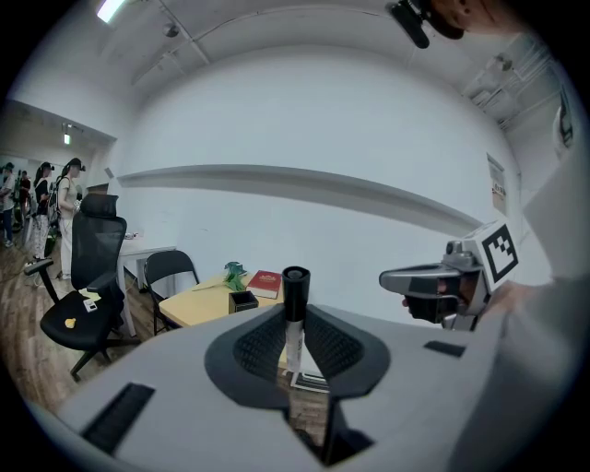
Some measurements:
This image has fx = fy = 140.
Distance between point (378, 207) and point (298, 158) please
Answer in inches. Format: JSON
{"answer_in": 25.0}
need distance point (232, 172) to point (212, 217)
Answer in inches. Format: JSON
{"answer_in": 15.8}
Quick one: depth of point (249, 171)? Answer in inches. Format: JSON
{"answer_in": 38.0}
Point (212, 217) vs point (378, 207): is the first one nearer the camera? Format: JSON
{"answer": false}
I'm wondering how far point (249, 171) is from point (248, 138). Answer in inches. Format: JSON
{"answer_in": 9.4}
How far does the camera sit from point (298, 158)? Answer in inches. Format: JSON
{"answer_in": 30.6}
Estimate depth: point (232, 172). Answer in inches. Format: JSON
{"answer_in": 40.1}
